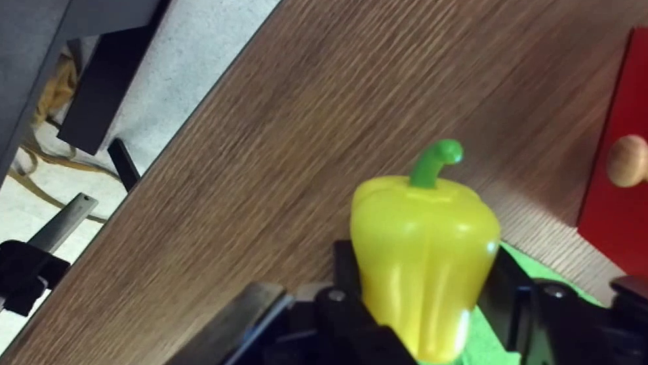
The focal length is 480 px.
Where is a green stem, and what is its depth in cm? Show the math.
Location: (443, 153)
Endpoints: (412, 186), (456, 141)
Span in the image = √((456 - 412)² + (186 - 141)²) = 63 px
True span ≈ 1.9 cm
Distance = focal length · true span / span in the image = 480 · 1.9 / 63 = 14.5 cm
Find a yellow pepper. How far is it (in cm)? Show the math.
Location: (425, 228)
Endpoints: (388, 176), (467, 336)
Span in the image = √((467 - 388)² + (336 - 176)²) = 178 px
True span ≈ 5.8 cm
Distance = focal length · true span / span in the image = 480 · 5.8 / 178 = 15.6 cm
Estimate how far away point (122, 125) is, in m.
0.897
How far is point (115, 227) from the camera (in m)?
0.249
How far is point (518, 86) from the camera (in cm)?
24.4
